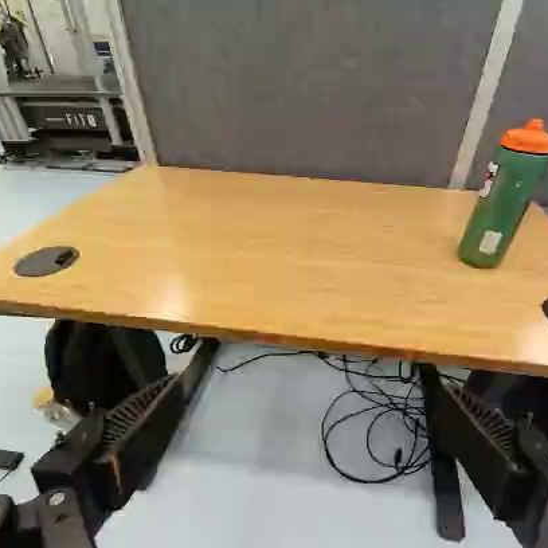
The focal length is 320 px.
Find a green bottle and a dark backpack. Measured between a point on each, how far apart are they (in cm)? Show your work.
Green bottle: pixel (504, 200), depth ≈ 46.0 cm
Dark backpack: pixel (102, 364), depth ≈ 81.3 cm
Offset across the image ≈ 85.9 cm
Depth offset = 81.3 - 46.0 = 35.3 cm
Straight-line distance = √(offset across the image² + depth offset²) = √(85.9² + 35.3²) = 92.9 cm
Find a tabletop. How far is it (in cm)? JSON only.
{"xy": [269, 242], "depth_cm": 58.2}
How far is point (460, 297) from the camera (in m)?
0.473
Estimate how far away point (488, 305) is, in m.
0.460
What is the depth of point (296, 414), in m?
1.036
